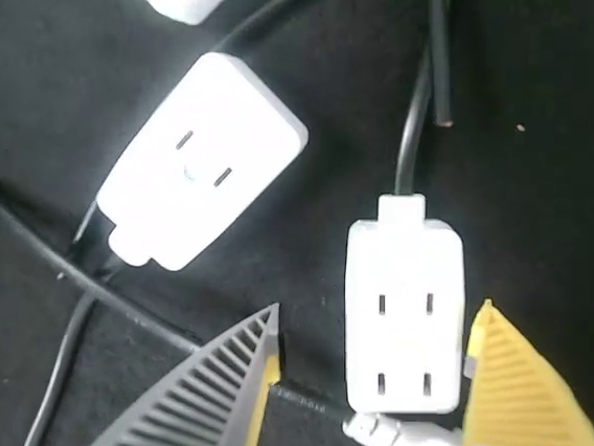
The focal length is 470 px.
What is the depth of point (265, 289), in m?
0.140
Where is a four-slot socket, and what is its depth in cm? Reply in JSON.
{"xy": [404, 315], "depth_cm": 11.5}
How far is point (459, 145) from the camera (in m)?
0.127
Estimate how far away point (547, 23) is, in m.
0.119
